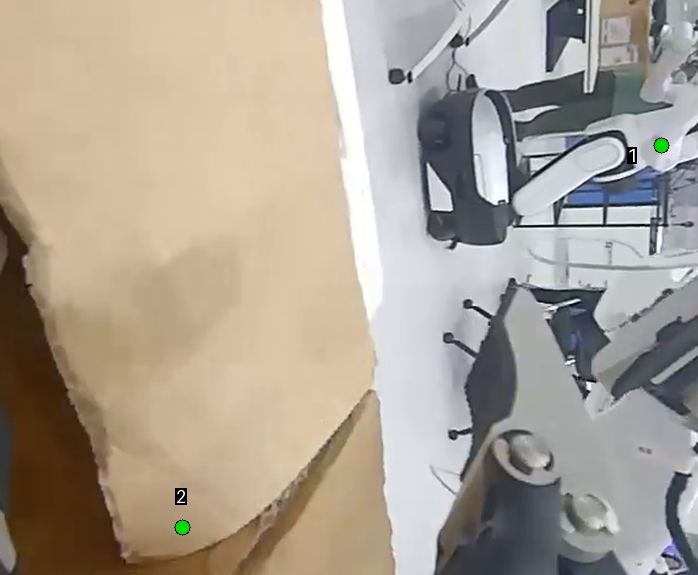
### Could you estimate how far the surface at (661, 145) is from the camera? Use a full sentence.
The image puts the surface at (661, 145) at a depth of 239.5 cm.

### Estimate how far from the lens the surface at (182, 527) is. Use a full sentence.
In this image, the depth of the surface at (182, 527) is roughly 15.0 cm.

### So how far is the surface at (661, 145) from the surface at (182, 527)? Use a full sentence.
The surface at (661, 145) and the surface at (182, 527) are 261.1 cm apart.

